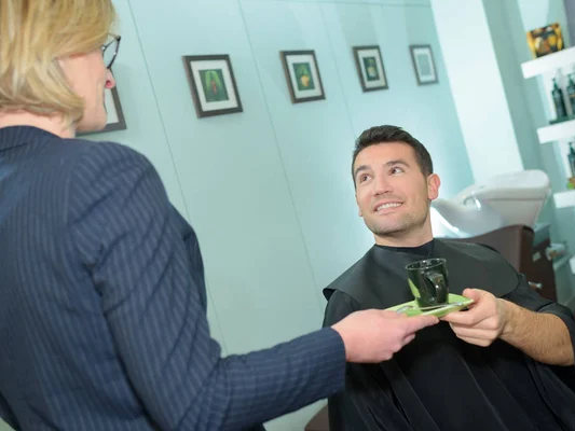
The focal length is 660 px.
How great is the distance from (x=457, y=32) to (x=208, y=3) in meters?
2.17

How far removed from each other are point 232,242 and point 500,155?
245 cm

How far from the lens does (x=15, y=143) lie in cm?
99

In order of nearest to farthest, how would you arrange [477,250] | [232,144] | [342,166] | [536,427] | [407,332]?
[407,332]
[536,427]
[477,250]
[232,144]
[342,166]

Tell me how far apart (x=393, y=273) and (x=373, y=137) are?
517 millimetres

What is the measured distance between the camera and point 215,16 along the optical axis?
133 inches

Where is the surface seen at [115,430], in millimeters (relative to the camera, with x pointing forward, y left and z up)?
(964, 249, -312)

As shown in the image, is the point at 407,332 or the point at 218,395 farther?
the point at 407,332

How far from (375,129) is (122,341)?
163cm

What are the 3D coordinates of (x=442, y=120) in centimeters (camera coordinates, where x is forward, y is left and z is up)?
(510, -119, 73)

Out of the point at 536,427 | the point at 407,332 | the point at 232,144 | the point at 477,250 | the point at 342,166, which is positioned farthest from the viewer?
the point at 342,166

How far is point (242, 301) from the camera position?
3.23m

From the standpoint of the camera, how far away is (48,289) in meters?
0.90

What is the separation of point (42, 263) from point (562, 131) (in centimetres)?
411

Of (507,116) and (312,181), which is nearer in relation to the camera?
(312,181)

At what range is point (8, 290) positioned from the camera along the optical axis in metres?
0.94

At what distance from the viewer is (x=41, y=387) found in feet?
3.19

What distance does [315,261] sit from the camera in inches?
147

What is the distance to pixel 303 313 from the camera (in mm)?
3578

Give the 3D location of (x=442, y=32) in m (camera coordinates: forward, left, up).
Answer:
(4.86, -1.14, 1.34)

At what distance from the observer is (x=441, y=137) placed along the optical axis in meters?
5.05

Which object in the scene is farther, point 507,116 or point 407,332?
point 507,116

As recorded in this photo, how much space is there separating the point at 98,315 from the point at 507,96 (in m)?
4.35
